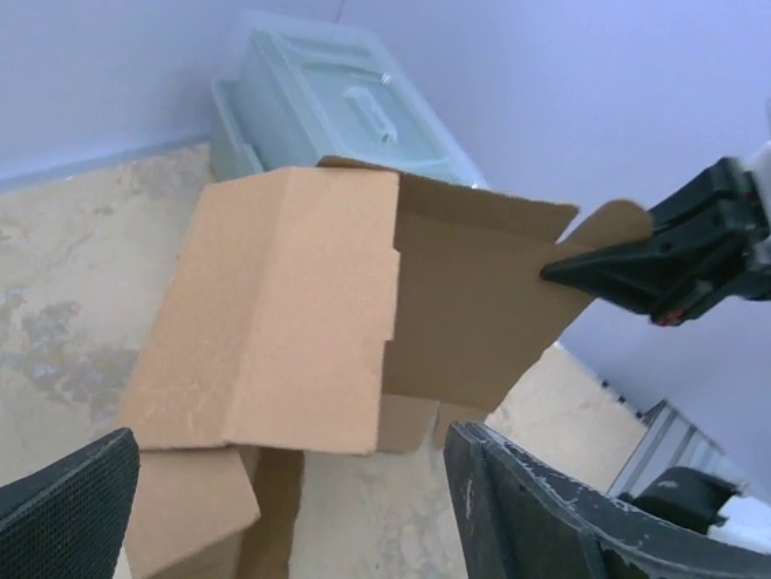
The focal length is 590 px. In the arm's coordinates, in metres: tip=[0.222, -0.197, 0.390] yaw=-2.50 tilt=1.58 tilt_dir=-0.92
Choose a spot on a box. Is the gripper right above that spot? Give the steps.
Box: pixel (321, 349)
Where the gripper would land: below the picture
Gap right in the picture ≈ 0.025 m
Gap up in the picture ≈ 0.092 m
Picture right, in the arm's axes = (cos(yaw), sin(yaw)) = (cos(-2.50), sin(-2.50)) = (-0.801, -0.598)
Picture up, in the arm's axes = (-sin(yaw), cos(yaw)) = (0.598, -0.801)
Move = gap right · picture right + gap up · picture up = 0.025 · (-0.801, -0.598) + 0.092 · (0.598, -0.801) = (0.035, -0.089) m
Goal = tip + move = (0.222, -0.197) + (0.035, -0.089) = (0.257, -0.286) m
Length of the move = √(0.035² + (-0.089)²) = 0.096 m
Lined up (within 0.02 m)? 0.096 ≥ 0.02, so no
